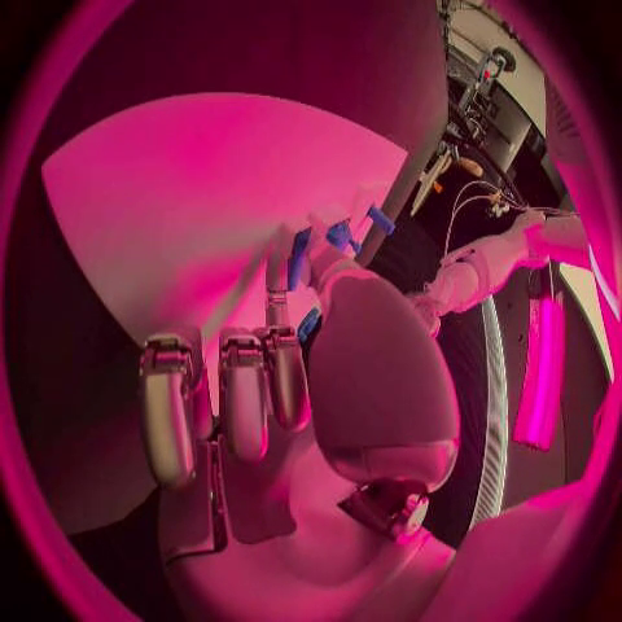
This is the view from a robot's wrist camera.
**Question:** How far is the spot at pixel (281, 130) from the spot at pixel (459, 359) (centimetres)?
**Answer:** 195.8 cm.

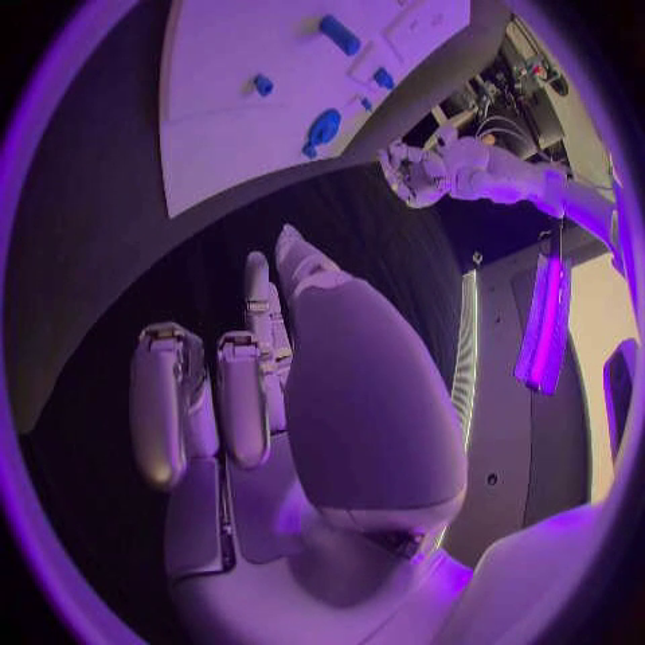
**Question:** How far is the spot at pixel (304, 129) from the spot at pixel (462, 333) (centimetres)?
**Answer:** 261.3 cm.

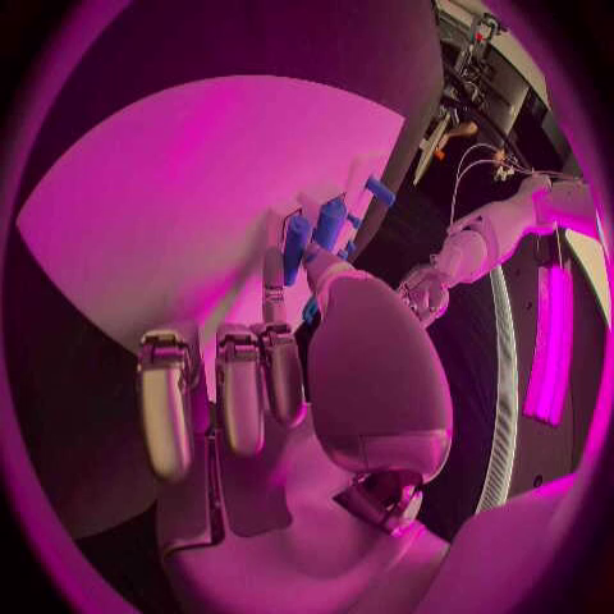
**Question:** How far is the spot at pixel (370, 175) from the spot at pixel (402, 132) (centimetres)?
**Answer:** 14.5 cm.

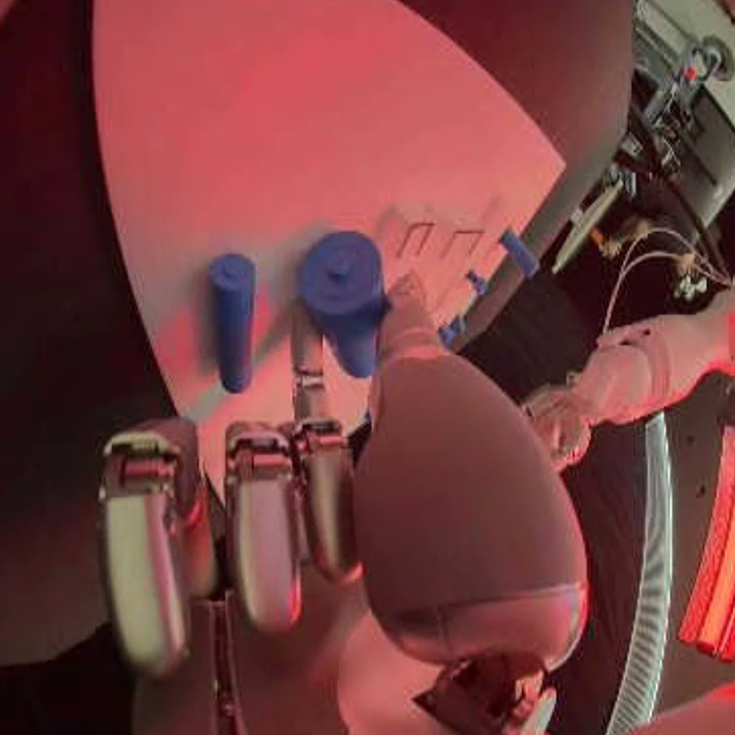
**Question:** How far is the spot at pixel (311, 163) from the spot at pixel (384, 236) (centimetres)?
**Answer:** 5.9 cm.

